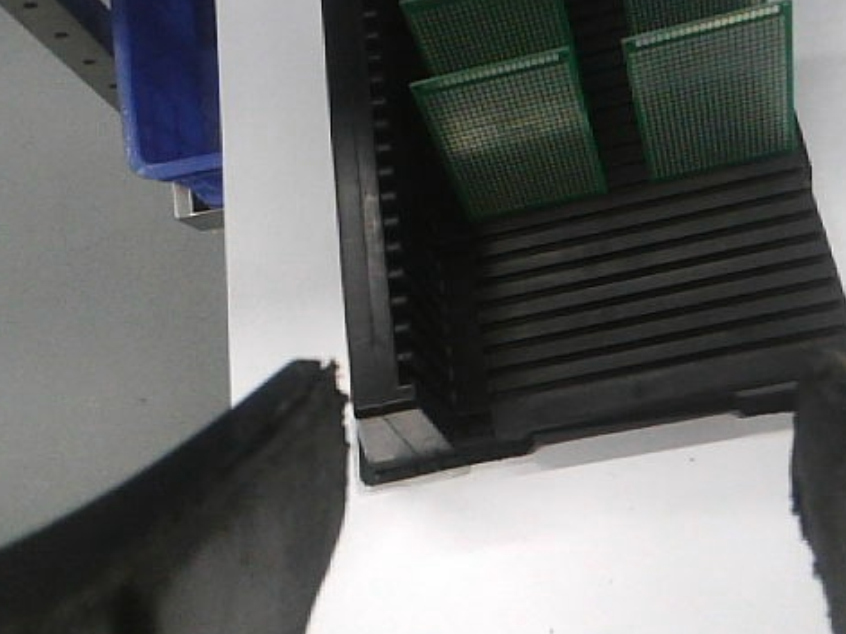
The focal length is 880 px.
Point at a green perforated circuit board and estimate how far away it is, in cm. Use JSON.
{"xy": [712, 88], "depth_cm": 32.8}
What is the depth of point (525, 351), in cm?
34.8
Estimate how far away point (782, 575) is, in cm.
33.5
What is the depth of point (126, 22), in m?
0.860
